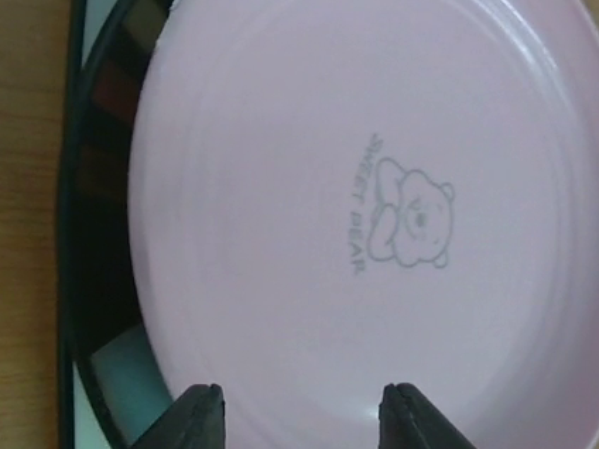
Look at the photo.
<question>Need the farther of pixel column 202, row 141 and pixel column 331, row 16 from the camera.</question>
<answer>pixel column 331, row 16</answer>
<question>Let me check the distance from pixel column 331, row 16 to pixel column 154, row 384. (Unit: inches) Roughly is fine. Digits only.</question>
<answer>5</answer>
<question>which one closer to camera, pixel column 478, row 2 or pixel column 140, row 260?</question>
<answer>pixel column 140, row 260</answer>
